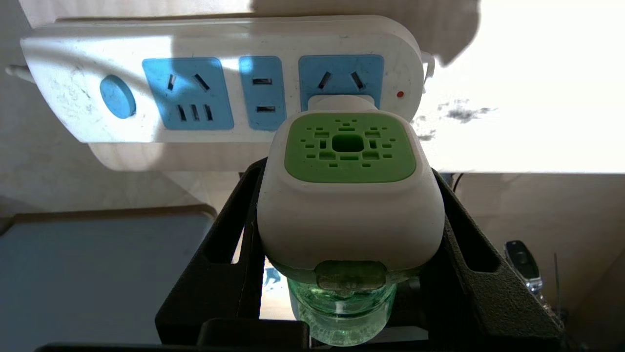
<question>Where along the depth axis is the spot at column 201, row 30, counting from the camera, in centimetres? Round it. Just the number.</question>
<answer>12</answer>
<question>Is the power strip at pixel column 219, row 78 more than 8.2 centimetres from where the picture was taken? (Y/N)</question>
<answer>Y</answer>
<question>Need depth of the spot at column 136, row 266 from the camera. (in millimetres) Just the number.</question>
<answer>1103</answer>
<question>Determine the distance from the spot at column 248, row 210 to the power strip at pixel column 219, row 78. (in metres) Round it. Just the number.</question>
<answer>0.06</answer>
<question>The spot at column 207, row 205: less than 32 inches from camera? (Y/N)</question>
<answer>N</answer>
